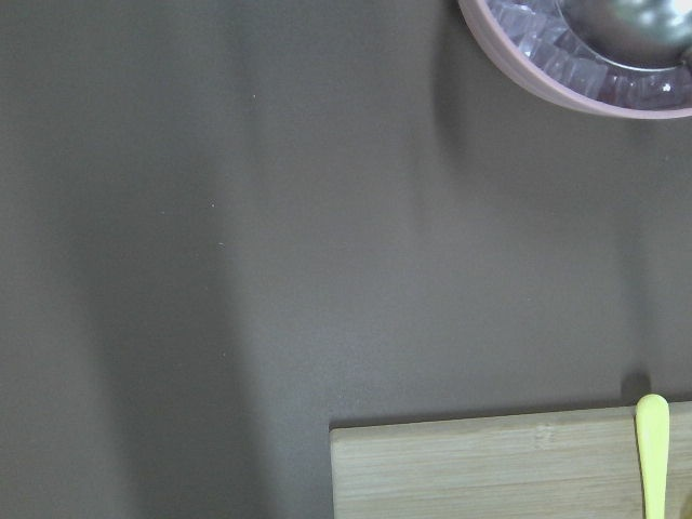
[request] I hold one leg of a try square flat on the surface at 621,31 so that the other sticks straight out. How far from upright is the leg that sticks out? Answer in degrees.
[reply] 52 degrees
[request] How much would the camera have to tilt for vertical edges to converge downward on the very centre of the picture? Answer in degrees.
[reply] 7 degrees
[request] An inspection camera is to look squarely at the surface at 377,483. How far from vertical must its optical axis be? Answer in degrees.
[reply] 0 degrees
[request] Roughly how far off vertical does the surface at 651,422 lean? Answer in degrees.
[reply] 87 degrees
